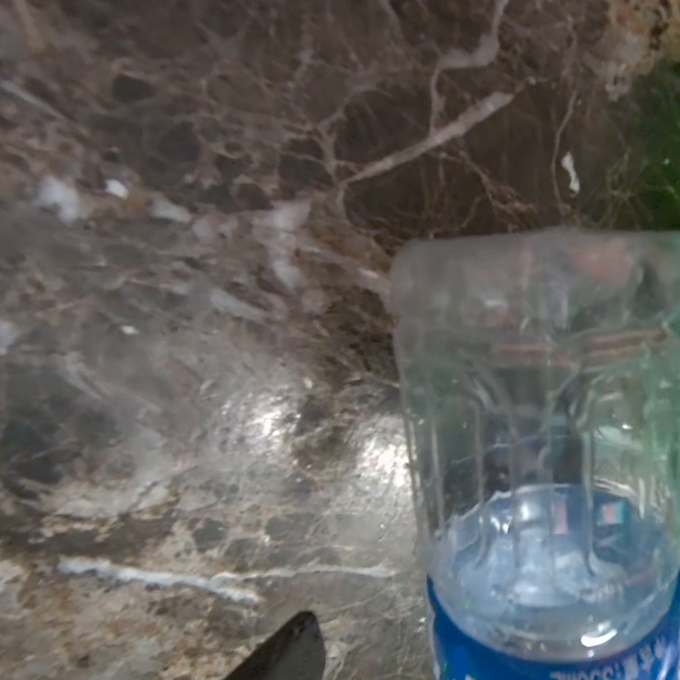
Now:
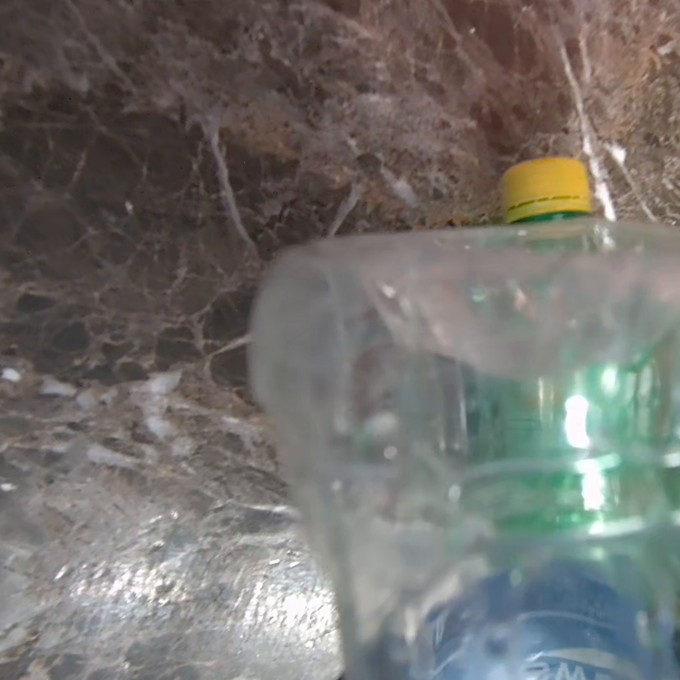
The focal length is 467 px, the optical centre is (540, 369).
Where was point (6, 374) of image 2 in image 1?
[111, 187]
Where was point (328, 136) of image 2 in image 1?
out of view
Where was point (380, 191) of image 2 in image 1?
out of view
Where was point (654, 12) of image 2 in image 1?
out of view
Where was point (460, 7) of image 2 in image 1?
out of view
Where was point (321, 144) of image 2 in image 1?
out of view
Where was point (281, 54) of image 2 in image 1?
out of view
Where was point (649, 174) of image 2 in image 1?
out of view
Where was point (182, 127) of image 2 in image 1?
out of view
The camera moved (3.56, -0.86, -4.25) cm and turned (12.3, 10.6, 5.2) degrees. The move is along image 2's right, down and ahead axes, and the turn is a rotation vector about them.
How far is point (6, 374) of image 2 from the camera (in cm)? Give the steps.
Match in image 1: (111, 187)
Lens distortion: small, but non-square pixels can throw off triangulation
Depth by eye ≈ 12.9 cm
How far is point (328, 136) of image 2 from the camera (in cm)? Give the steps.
Match in image 1: out of view, so can't triangulate
Depth by eye ≈ 16.1 cm
